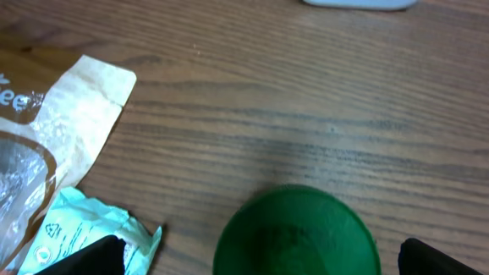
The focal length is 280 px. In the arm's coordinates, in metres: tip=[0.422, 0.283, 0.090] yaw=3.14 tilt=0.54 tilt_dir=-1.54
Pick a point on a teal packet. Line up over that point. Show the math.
Teal packet: pixel (81, 220)
Spot straight below the gripper: (268, 243)
Gap right in the image ≈ -0.125 m
Gap up in the image ≈ -0.002 m
Image right, in the arm's axes = (cos(yaw), sin(yaw)) = (cos(3.14), sin(3.14)) = (-1.000, 0.002)
Image up, in the arm's axes = (-sin(yaw), cos(yaw)) = (-0.002, -1.000)
Move = gap right × image right + gap up × image up = -0.125 × (-1.000, 0.002) + (-0.002) × (-0.002, -1.000) = (0.125, 0.002) m
Target = tip + move = (0.422, 0.283) + (0.125, 0.002) = (0.547, 0.285) m
Distance to move = √(0.125² + 0.002²) = 0.125 m
Already lined up (within 0.02 m)? 0.125 ≥ 0.02, so no
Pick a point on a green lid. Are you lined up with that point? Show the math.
Green lid: pixel (296, 256)
Spot straight below the gripper: (268, 243)
Gap right in the image ≈ 0.011 m
Gap up in the image ≈ -0.005 m
Image right, in the arm's axes = (cos(yaw), sin(yaw)) = (cos(3.14), sin(3.14)) = (-1.000, 0.002)
Image up, in the arm's axes = (-sin(yaw), cos(yaw)) = (-0.002, -1.000)
Move = gap right × image right + gap up × image up = 0.011 × (-1.000, 0.002) + (-0.005) × (-0.002, -1.000) = (-0.011, 0.005) m
Target = tip + move = (0.422, 0.283) + (-0.011, 0.005) = (0.411, 0.288) m
Distance to move = √((-0.011)² + 0.005²) = 0.012 m
Lined up (within 0.02 m)? 0.012 < 0.02, so yes
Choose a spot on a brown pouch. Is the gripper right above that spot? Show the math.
Brown pouch: pixel (64, 90)
Spot straight below the gripper: (268, 243)
Gap right in the image ≈ -0.143 m
Gap up in the image ≈ 0.086 m
Image right, in the arm's axes = (cos(yaw), sin(yaw)) = (cos(3.14), sin(3.14)) = (-1.000, 0.002)
Image up, in the arm's axes = (-sin(yaw), cos(yaw)) = (-0.002, -1.000)
Move = gap right × image right + gap up × image up = -0.143 × (-1.000, 0.002) + 0.086 × (-0.002, -1.000) = (0.143, -0.086) m
Target = tip + move = (0.422, 0.283) + (0.143, -0.086) = (0.565, 0.197) m
Distance to move = √(0.143² + (-0.086)²) = 0.167 m
Lined up (within 0.02 m)? 0.167 ≥ 0.02, so no
